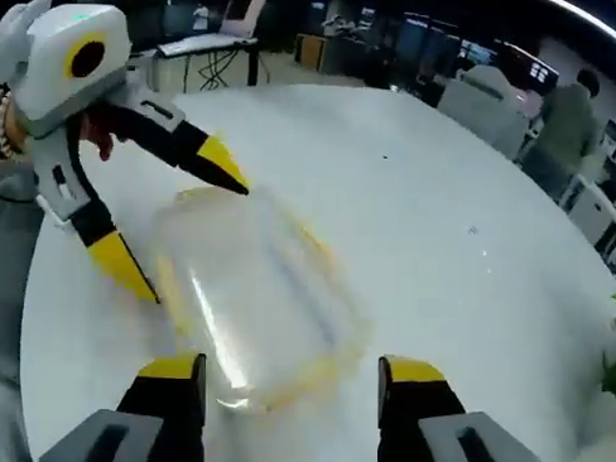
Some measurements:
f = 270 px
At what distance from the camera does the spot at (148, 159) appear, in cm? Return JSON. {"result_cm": 37.0}
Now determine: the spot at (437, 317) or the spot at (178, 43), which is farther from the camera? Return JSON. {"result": "spot at (178, 43)"}
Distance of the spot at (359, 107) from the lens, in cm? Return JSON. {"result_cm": 69.5}
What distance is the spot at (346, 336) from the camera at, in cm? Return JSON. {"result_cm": 21.8}
